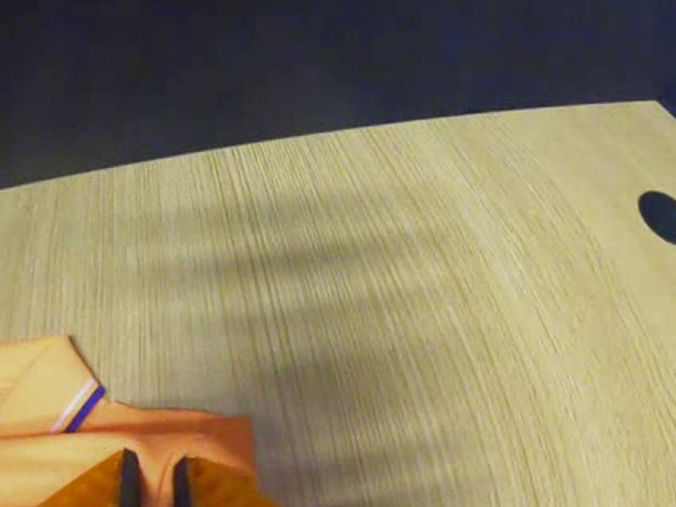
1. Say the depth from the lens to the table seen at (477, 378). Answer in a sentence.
The table seen at (477, 378) lies at roughly 245 millimeters from the camera.
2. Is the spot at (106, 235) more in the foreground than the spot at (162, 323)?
no
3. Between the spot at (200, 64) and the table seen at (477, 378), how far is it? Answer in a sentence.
Measured point to point, the table seen at (477, 378) and the spot at (200, 64) are 245 millimeters apart.
